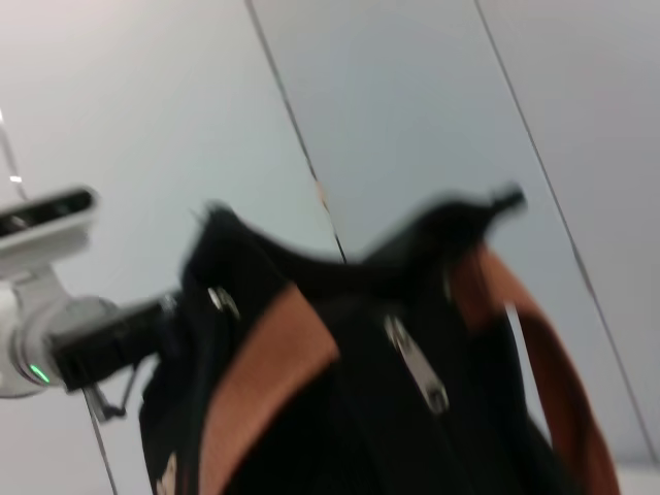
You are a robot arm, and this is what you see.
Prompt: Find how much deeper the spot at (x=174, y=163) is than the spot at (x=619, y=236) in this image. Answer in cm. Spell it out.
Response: twenty-nine centimetres

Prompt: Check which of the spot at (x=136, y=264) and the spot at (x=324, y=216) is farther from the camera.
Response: the spot at (x=324, y=216)

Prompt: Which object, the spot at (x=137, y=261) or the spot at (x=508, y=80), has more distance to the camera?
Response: the spot at (x=137, y=261)

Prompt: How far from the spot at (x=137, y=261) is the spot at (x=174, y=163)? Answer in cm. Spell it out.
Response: sixteen centimetres

